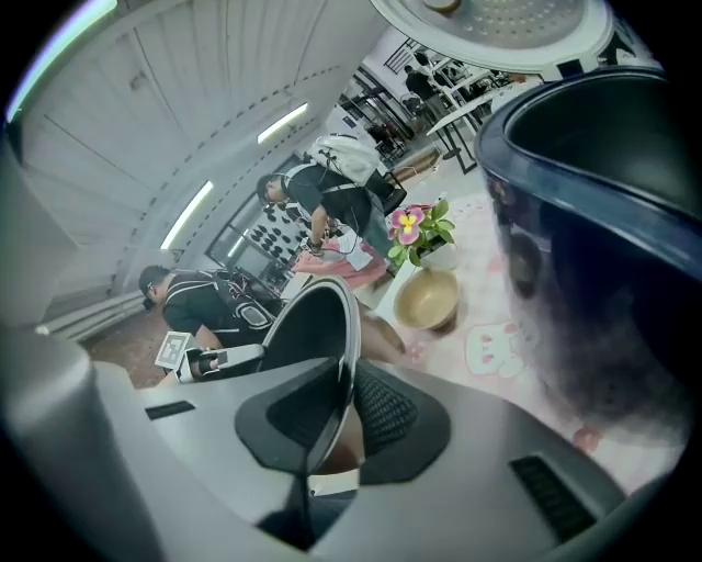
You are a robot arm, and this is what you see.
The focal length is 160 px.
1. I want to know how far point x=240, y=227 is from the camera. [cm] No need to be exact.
Around 352 cm.
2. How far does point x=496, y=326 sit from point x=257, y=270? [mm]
Around 4482 mm.
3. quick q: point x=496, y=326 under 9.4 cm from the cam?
no
